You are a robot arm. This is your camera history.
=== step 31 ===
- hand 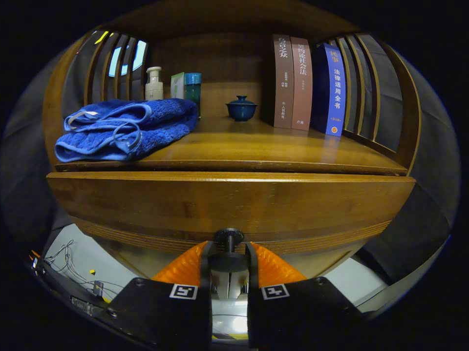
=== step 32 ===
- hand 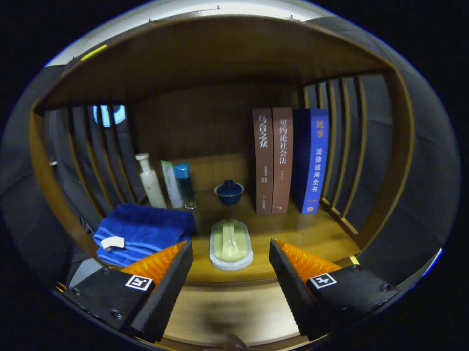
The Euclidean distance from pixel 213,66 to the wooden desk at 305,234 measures 44.9 centimeters.
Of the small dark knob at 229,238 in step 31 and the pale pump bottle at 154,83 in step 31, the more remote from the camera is the pale pump bottle.
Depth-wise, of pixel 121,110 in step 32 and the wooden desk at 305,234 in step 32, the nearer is the wooden desk at 305,234 in step 32.
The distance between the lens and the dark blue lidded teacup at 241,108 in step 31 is 33.7 centimeters.
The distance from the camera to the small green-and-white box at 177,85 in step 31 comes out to 32.7 centimeters.
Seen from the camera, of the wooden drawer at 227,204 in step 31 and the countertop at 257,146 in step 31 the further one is the countertop.
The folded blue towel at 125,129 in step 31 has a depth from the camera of 12.8 centimeters.
